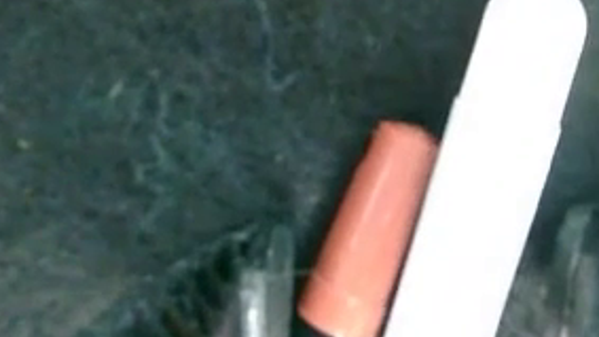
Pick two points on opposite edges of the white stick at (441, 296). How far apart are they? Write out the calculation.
True span ≈ 1.4 cm
Edges: (399, 281), (501, 318)
Apparent span = √((501 − 399)² + (318 − 281)²) = 109 px
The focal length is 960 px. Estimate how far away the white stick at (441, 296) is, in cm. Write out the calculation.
Depth = focal length × true span / apparent span = 960 × 1.4 / 109 = 12.3 cm
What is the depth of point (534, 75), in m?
0.127
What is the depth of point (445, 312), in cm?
12.1
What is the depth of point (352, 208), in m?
0.130
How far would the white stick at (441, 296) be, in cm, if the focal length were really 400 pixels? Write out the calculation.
Depth = focal length × true span / apparent span = 400 × 1.4 / 109 = 5.1 cm
